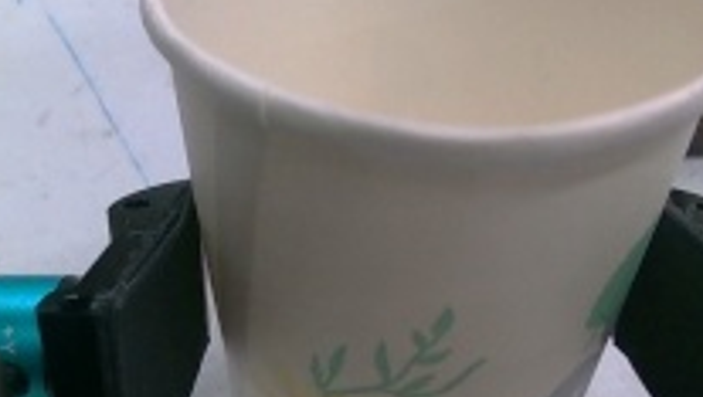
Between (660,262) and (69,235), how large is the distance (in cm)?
12.8

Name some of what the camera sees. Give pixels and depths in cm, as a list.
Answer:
- cup (443,229): 6.3 cm

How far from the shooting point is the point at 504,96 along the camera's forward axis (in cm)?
10.6

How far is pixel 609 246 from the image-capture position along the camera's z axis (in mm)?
72

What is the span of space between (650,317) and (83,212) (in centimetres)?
12.9

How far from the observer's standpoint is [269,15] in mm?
101

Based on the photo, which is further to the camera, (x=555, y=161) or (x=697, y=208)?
(x=697, y=208)

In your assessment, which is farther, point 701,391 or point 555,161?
point 701,391

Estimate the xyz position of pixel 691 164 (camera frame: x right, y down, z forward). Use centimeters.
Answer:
(8.6, -0.8, 18.7)

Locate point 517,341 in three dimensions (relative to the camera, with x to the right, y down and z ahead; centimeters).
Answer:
(1.6, 1.4, 7.3)

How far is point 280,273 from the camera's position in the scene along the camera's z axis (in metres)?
0.072

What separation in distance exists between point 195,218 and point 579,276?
1.88 inches

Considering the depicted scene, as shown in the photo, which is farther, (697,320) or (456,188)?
(697,320)

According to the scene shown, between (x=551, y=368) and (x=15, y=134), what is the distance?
0.534 ft

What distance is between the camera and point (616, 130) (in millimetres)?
61

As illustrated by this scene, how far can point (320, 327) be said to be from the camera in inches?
2.87

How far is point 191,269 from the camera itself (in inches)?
3.64

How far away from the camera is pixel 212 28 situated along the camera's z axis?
0.093 m
